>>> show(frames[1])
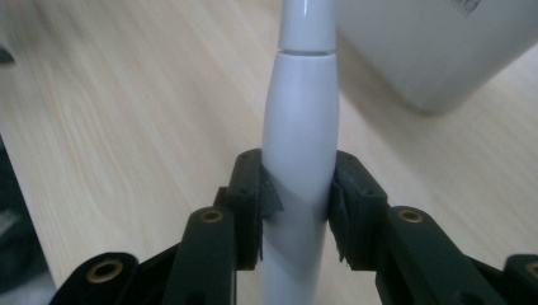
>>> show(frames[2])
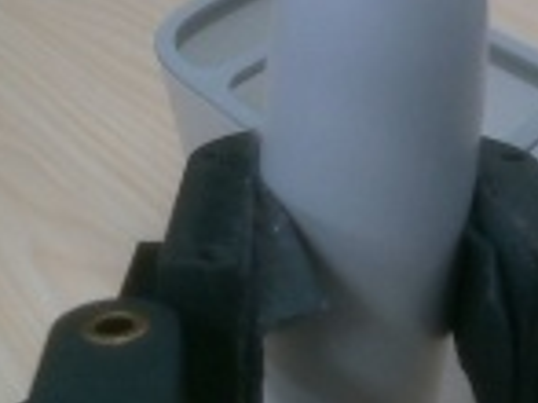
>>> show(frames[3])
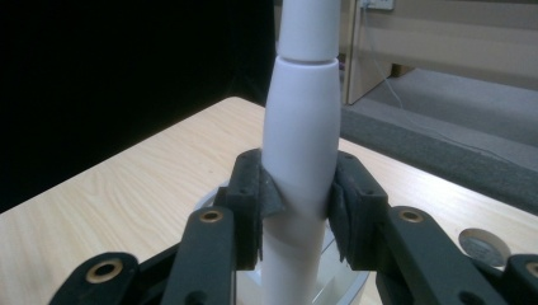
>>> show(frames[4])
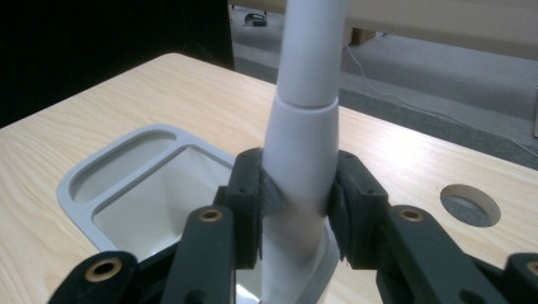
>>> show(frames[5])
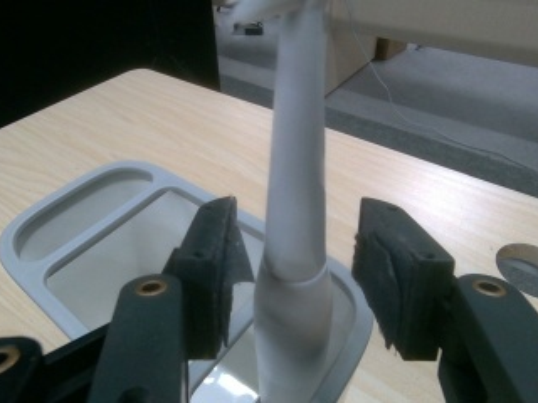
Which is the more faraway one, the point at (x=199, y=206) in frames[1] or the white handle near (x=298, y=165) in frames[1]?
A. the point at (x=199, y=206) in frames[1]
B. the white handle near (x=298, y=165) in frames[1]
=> A
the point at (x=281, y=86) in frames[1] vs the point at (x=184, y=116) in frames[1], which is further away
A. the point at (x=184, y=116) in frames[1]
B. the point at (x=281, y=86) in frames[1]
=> A
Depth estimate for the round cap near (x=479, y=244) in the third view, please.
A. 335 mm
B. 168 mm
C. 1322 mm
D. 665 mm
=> A
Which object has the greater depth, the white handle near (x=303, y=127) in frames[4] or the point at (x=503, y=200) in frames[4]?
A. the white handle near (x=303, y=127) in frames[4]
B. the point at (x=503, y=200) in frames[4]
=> B
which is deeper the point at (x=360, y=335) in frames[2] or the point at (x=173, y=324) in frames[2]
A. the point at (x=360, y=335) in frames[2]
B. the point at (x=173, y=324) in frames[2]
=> A
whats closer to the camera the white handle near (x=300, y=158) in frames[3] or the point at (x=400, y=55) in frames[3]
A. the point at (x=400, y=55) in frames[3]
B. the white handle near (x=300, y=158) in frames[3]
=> B
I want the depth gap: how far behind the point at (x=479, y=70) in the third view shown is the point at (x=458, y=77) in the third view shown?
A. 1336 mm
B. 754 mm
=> B
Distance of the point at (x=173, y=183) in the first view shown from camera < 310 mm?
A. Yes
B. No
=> A
